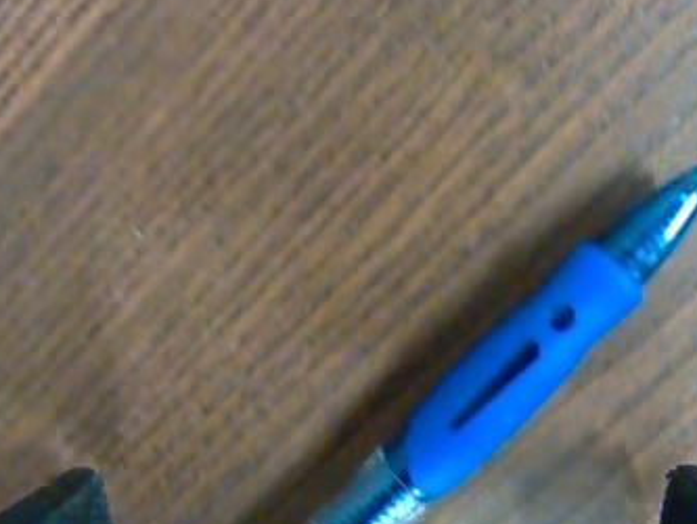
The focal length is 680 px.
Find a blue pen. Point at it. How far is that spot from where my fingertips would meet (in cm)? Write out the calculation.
Where the fingertips would meet: pixel (385, 502), depth: about 9.5 cm
Blue pen: pixel (524, 357), depth: about 9.0 cm
Ahead = object depth - fingertip depth = 9.0 - 9.5 = -0.5 cm
Right of the fingertips: about 1.8 cm
Down from the fingertips: about -2.1 cm
Total distance = sqrt(ahead^2 + right^2 + down^2) = sqrt((-0.5)^2 + 1.8^2 + (-2.1)^2) = 2.8 cm
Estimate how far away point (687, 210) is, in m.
0.09
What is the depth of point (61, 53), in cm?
9.9
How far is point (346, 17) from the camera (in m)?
0.10
